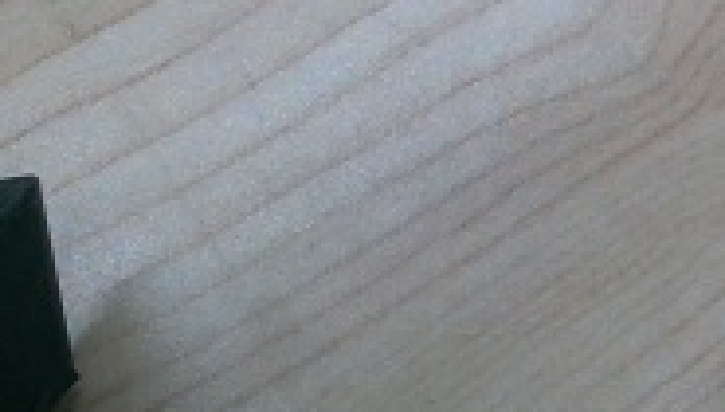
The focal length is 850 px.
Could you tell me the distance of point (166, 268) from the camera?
106mm

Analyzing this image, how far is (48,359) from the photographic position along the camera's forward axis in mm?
87

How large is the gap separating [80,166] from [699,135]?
0.08 metres

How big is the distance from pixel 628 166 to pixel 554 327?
0.079 feet

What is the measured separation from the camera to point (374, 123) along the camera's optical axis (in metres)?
0.11

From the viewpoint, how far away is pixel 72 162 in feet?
0.37

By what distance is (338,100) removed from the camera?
4.50 inches

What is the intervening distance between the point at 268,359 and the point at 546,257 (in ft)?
0.12

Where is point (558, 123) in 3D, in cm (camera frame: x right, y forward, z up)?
(2.6, 11.1, 1.1)

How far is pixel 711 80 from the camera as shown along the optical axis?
0.11m

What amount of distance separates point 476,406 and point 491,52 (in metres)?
0.05

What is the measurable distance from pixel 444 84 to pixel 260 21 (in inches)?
1.06

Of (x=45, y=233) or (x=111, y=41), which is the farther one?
(x=111, y=41)

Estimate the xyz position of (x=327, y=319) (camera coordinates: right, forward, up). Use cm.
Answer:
(-0.4, 10.2, -1.4)

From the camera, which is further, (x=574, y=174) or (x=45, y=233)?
(x=574, y=174)

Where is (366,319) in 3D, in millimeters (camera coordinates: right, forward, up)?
(1, 102, -14)

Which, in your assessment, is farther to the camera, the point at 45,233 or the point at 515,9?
the point at 515,9

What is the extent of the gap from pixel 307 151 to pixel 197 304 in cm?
2.4

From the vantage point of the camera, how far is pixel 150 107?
115 millimetres

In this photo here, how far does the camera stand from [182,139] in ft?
0.37

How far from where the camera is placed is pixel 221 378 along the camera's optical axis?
100 mm
